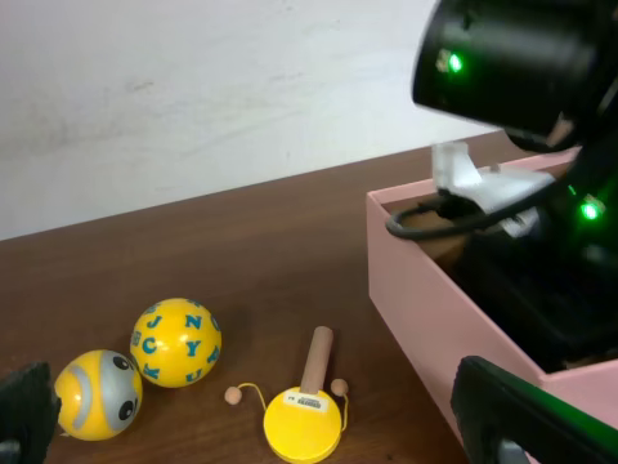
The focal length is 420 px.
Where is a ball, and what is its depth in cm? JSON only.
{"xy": [175, 335], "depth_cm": 28.1}
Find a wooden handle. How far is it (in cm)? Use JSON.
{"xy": [322, 339], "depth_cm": 31.4}
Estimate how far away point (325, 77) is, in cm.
57.3
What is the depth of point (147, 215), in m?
0.59
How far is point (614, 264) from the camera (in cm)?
17.0
